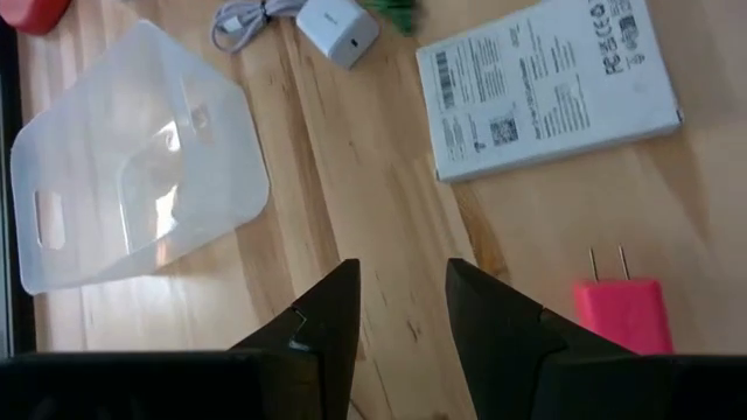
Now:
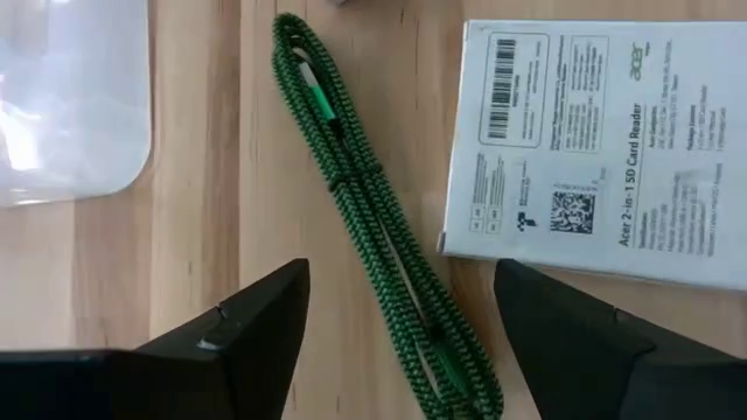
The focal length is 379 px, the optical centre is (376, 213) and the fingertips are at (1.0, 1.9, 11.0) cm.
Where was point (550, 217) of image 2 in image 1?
[492, 139]
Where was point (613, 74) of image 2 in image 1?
[503, 48]
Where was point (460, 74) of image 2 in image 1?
[421, 80]
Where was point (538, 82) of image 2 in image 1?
[463, 68]
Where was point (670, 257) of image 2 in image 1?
[567, 135]
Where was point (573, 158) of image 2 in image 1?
[495, 101]
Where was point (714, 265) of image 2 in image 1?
[593, 130]
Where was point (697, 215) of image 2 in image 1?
[574, 106]
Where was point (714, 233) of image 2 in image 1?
[587, 113]
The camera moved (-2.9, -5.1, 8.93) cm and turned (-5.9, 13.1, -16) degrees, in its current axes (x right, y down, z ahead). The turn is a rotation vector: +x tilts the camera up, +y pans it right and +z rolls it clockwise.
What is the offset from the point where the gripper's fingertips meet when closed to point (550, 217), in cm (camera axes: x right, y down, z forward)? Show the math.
In image 1: (492, 139)
Lens distortion: small
Without the rotation = (492, 139) rotated by (5.9, -13.1, 16) degrees = (425, 125)
Parallax in x = 425 - 550 = -125 px
Pixels from centre = 425 - 376 = 49 px
Depth = (focal length * move right - pixels from centre * move ahead) / parallax = (379 * (-2.9) - 49 * 8.93) / (-125) = (-1099.1 - 437.57) / (-125) = -1536.67 / (-125) = 12.3 cm
Right of the camera = (x - centre x) * depth / focal length = (550 - 376) * 12.3 / 379 = 5.6 cm
Down from the camera = (y - centre y) * depth / focal length = (217 - 213) * 12.3 / 379 = 0.1 cm
Offset = (right, down, depth) - fingertips = (5.6, 0.1, 12.3) - (1.0, 1.9, 11.0) = (4.6, -1.8, 1.3) cm
Between the fingers? no
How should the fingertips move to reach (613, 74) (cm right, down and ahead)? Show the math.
In image 1: (503, 48)
Lens distortion: small
Without the rotation = (503, 48) rotated by (5.9, -13.1, 16) degrees = (461, 41)
Parallax in x = 461 - 613 = -152 px
Pixels from centre = 461 - 376 = 85 px
Depth = (focal length * move right - pixels from centre * move ahead) / parallax = (379 * (-2.9) - 85 * 8.93) / (-152) = (-1099.1 - 759.05) / (-152) = -1858.15 / (-152) = 12.2 cm
Right of the camera = (x - centre x) * depth / focal length = (613 - 376) * 12.2 / 379 = 7.6 cm
Down from the camera = (y - centre y) * depth / focal length = (74 - 213) * 12.2 / 379 = -4.5 cm
Offset = (right, down, depth) - fingertips = (7.6, -4.5, 12.2) - (1.0, 1.9, 11.0) = (6.6, -6.4, 1.2) cm
Between the fingers? no
